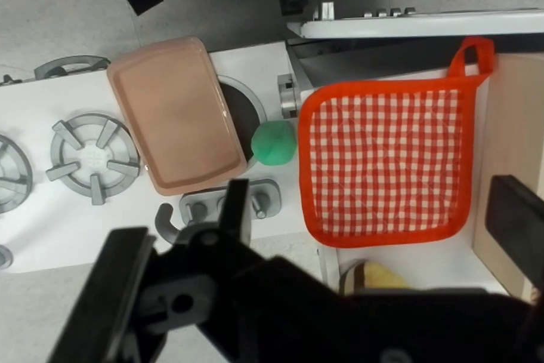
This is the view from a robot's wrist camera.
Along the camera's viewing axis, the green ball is 61 centimetres out.
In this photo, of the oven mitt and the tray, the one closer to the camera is the oven mitt.
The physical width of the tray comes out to 15 centimetres.
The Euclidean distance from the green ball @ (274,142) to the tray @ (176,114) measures 16 centimetres.
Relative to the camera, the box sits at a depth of 23 centimetres.
